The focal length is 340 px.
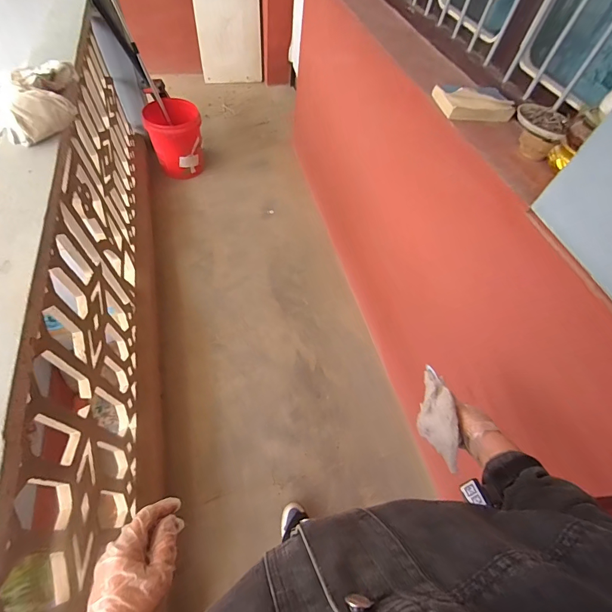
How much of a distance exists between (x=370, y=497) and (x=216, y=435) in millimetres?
690

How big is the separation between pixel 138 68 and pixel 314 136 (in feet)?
4.027

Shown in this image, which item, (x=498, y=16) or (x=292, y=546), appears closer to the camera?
(x=292, y=546)

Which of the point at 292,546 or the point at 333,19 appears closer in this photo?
the point at 292,546

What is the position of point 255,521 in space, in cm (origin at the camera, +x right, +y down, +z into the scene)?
(-19.1, 81.6, 132.1)

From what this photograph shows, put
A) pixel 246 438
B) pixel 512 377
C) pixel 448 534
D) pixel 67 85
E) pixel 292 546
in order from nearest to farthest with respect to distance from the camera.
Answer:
pixel 448 534 → pixel 292 546 → pixel 512 377 → pixel 67 85 → pixel 246 438

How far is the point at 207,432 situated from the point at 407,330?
3.140ft

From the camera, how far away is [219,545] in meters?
1.266

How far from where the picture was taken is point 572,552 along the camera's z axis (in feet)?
0.740

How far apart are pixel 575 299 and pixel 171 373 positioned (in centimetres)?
147.4

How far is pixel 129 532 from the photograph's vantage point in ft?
1.295

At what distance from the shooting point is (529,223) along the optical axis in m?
0.781

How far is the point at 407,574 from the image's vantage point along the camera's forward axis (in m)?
0.238

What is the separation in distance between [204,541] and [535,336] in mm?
1292

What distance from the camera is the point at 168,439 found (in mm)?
1418

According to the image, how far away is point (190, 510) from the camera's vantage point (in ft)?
4.312

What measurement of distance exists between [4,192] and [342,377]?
1380mm

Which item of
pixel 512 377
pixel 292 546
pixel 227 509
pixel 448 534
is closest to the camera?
pixel 448 534

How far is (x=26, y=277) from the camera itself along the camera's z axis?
68.0cm

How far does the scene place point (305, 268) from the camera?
2171 millimetres

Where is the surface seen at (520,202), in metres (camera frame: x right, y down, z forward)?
(0.507, -0.246, 0.792)

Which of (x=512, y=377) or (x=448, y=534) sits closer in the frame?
(x=448, y=534)

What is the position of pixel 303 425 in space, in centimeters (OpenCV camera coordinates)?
(-1.1, 52.6, 152.6)
